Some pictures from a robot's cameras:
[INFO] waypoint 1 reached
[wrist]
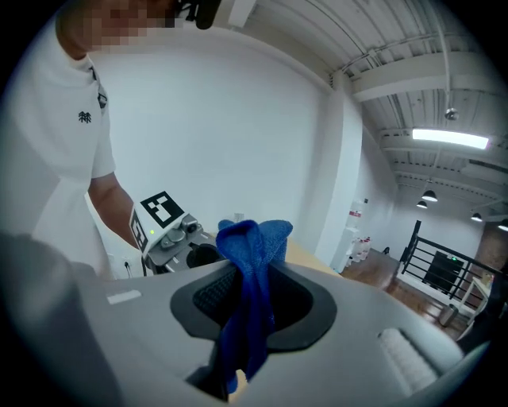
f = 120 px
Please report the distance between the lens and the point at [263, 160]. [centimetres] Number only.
101.7
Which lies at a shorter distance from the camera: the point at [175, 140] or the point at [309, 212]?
point at [175, 140]
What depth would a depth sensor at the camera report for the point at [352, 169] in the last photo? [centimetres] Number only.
117.8
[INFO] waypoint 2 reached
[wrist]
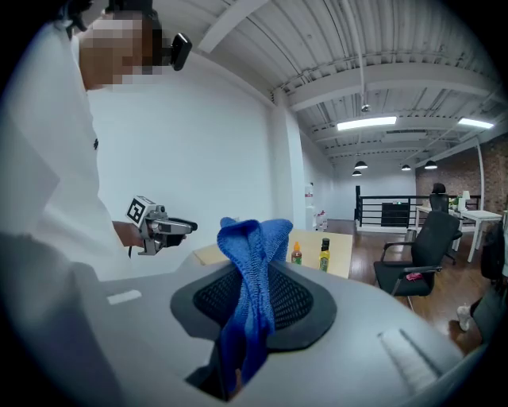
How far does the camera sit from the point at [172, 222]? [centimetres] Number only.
26.5
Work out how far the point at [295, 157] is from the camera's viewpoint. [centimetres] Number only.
175.2
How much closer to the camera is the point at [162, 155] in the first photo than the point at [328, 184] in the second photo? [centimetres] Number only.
401.0
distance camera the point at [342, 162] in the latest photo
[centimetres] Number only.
485.6
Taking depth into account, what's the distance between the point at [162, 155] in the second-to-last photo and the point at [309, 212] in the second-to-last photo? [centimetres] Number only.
151.6
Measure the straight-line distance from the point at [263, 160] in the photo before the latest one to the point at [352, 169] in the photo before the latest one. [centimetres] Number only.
108.3
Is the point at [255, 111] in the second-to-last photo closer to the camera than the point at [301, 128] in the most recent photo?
yes
